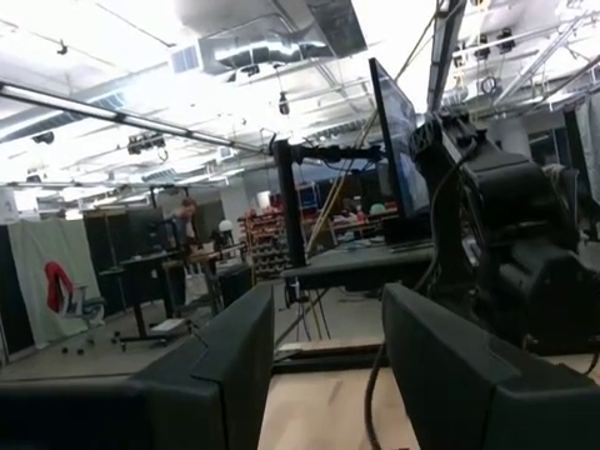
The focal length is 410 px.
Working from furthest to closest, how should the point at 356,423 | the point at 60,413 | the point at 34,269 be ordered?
the point at 34,269 → the point at 356,423 → the point at 60,413

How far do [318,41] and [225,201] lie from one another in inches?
91.04

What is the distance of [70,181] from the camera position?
15.980 ft

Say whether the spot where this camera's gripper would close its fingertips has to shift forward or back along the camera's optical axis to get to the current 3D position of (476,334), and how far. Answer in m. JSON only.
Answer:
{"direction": "back", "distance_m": 0.036}

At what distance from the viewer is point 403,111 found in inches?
51.69

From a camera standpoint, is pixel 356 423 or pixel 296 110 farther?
pixel 296 110

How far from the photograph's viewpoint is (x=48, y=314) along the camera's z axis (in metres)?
4.250

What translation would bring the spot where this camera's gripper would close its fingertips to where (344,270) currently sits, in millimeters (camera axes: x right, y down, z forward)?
(118, 111, 1056)

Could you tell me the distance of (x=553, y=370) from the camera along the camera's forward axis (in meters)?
0.062

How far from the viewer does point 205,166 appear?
212.55 inches

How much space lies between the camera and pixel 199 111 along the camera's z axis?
16.620ft

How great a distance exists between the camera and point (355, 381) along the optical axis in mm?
721

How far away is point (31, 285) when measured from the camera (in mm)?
4193

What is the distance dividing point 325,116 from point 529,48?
248.5 cm

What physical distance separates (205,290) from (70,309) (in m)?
1.448

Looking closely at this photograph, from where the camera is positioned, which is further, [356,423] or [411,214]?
[411,214]

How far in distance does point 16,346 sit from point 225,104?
11.671 feet

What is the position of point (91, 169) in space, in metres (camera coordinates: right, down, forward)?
(-2.638, -0.705, 5.055)

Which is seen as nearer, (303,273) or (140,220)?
(303,273)

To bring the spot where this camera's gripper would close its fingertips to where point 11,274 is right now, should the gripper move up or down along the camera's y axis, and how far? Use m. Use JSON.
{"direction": "down", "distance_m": 0.494}

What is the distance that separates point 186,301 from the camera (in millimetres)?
4465

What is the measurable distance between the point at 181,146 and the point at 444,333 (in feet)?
18.371

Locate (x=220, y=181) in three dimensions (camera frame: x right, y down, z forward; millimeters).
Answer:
(-1030, -558, 5225)

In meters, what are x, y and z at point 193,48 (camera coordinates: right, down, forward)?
(-0.970, -1.603, 3.646)

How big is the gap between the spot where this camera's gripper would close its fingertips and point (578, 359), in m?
0.743

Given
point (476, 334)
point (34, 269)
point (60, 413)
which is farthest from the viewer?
point (34, 269)

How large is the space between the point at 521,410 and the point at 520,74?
5692 millimetres
